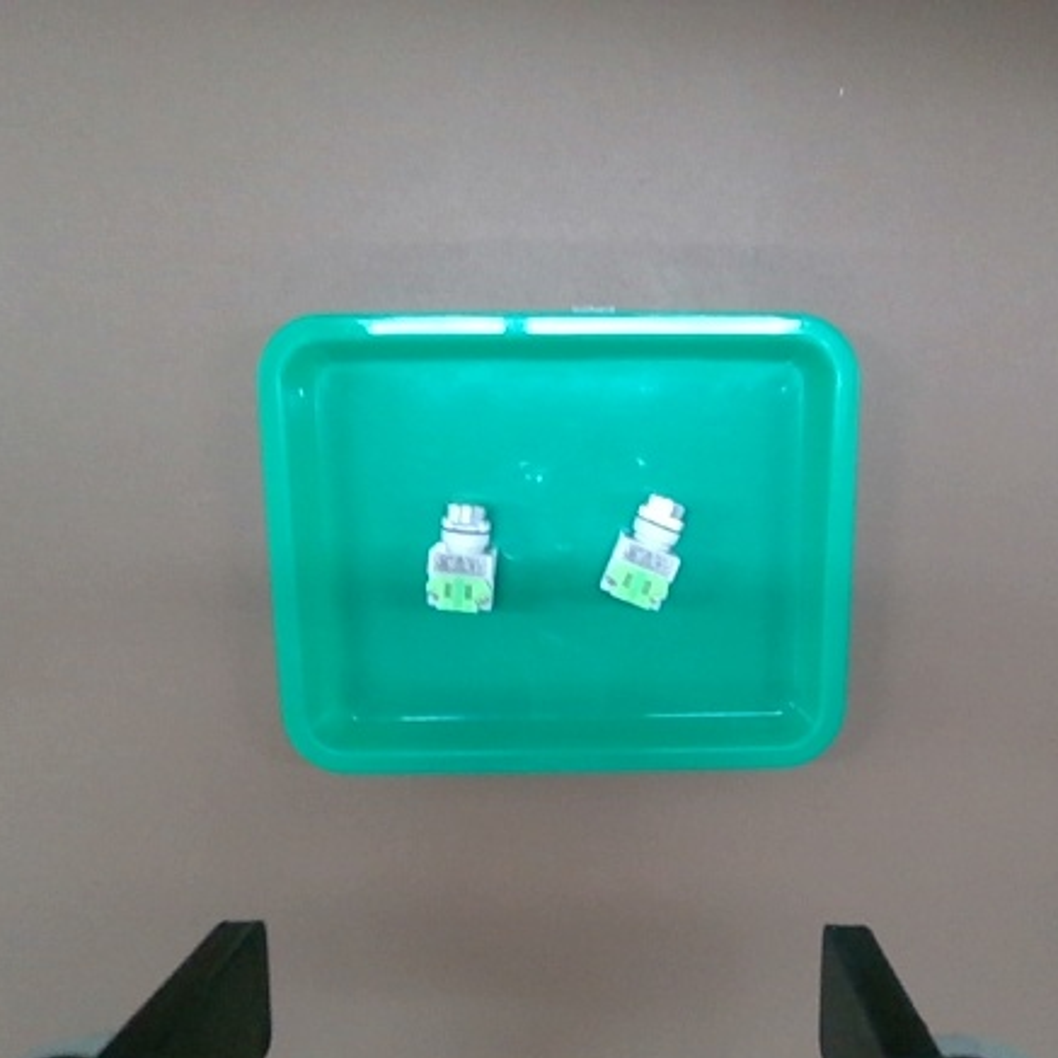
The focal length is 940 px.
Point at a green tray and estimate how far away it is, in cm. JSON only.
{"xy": [548, 422], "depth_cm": 54.9}
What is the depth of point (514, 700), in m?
0.584
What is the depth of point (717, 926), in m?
0.618
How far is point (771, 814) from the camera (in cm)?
60.3
